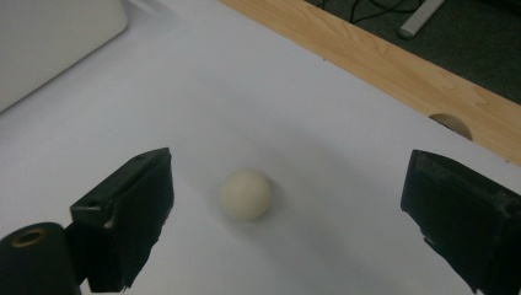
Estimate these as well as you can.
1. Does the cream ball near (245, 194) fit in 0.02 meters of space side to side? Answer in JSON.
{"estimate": false}
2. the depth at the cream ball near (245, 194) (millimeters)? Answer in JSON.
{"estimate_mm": 201}
